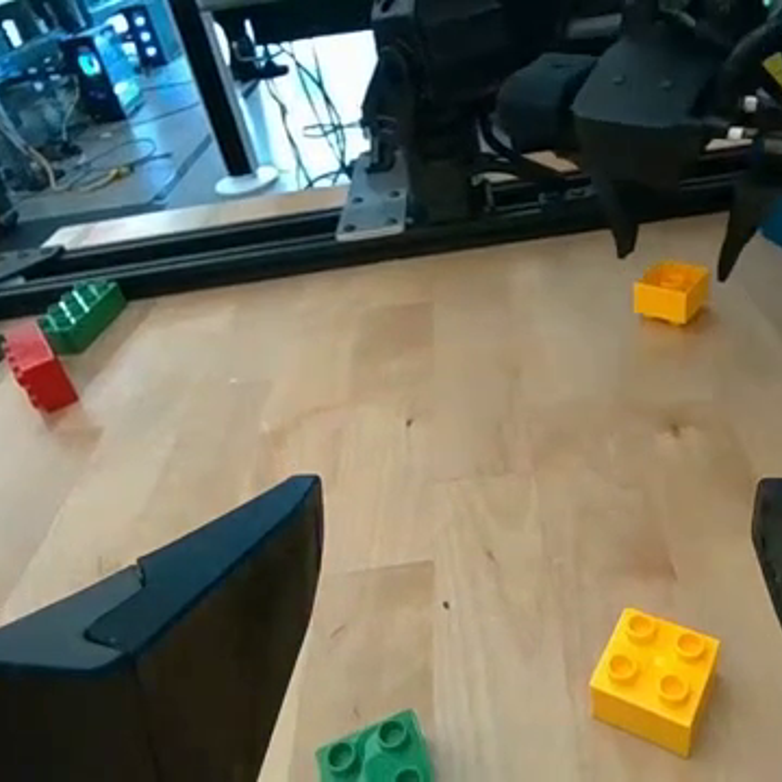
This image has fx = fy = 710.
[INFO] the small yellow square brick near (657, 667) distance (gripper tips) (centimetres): 13.3
